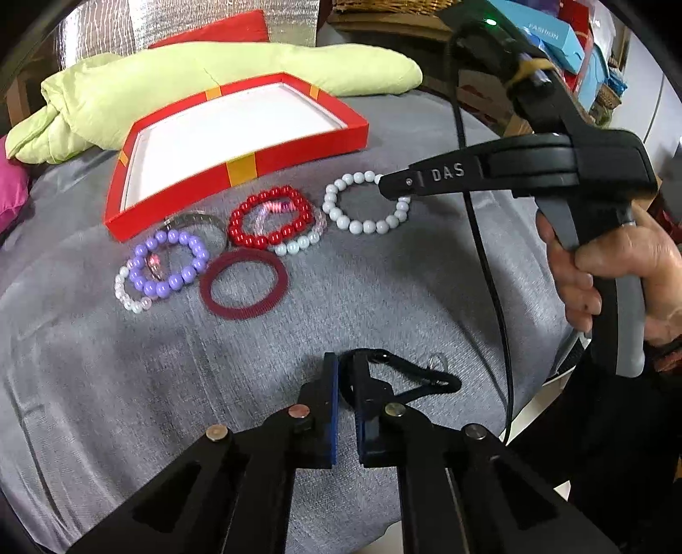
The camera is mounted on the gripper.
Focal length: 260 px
1. Seen from the camera, which is farther off, the spot at [171, 427] or the spot at [490, 134]?
the spot at [490, 134]
2. What's the depth to the spot at [231, 440], in cm? A rough figure will do.
6 centimeters
3. The spot at [480, 264] or the spot at [358, 502]: which one is nearer the camera?
the spot at [358, 502]
4. What's the depth to the spot at [542, 275], in cm? A rough figure will do.
19 centimeters
